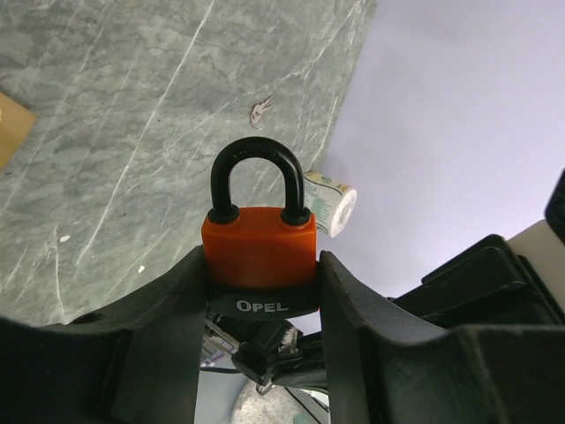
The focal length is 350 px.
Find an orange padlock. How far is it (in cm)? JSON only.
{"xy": [259, 249], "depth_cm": 12.2}
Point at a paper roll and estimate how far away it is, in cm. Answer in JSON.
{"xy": [328, 198], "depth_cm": 61.0}
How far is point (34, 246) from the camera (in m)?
0.267
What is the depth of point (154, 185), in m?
0.346
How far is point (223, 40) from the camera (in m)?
0.342
